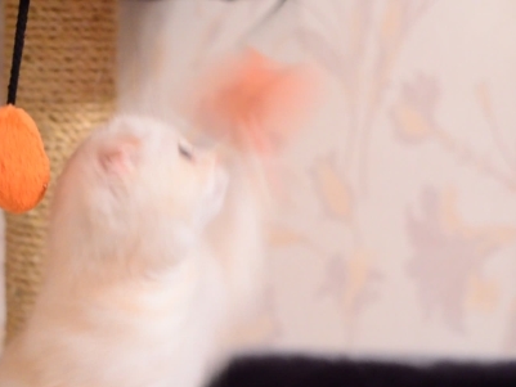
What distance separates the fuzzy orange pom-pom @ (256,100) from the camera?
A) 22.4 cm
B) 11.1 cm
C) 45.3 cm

C) 45.3 cm

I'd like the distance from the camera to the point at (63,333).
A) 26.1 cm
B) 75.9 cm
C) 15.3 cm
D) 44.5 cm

D) 44.5 cm

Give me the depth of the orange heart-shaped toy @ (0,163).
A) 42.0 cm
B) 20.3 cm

A) 42.0 cm

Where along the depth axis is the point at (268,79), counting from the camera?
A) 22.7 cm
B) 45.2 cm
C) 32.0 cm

B) 45.2 cm

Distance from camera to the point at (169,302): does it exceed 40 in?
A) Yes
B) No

B) No

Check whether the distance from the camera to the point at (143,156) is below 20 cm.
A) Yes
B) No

B) No

